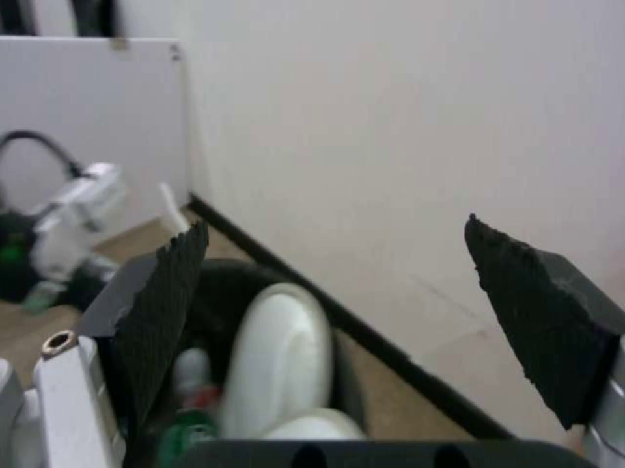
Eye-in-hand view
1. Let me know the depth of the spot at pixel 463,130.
Close to 21.4in.
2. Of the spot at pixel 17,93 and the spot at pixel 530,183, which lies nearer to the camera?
The spot at pixel 530,183.
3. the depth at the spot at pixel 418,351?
28.1in or so.
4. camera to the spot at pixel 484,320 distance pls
23.9in from the camera.
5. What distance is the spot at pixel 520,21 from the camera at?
18.1in or so.
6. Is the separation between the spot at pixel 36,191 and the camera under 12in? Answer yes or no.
no
